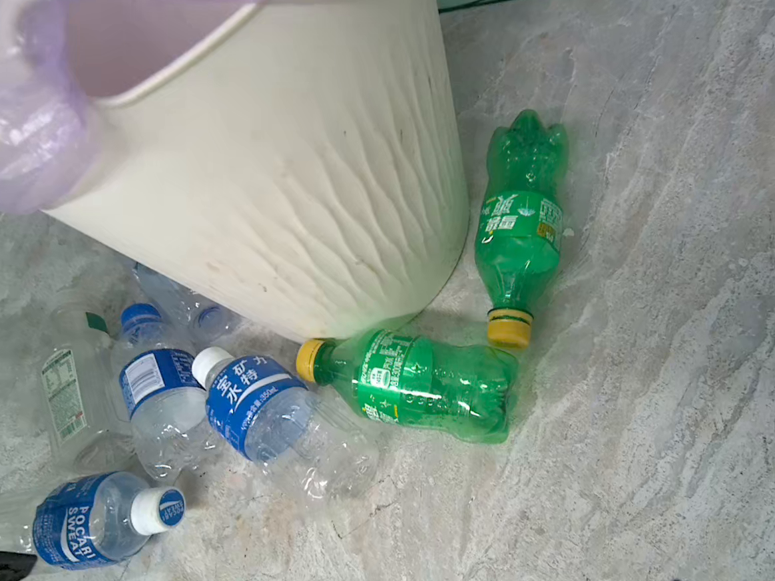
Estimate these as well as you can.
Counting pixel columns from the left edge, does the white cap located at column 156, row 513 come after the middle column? no
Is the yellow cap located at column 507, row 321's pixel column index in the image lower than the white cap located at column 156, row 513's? no
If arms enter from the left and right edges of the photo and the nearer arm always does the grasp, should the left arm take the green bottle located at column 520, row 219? no
